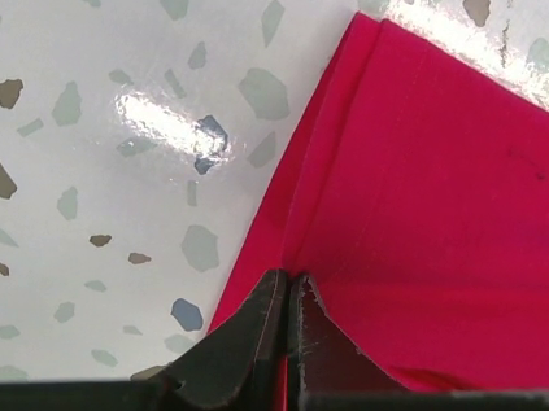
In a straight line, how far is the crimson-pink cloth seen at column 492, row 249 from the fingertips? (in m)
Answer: about 0.080 meters
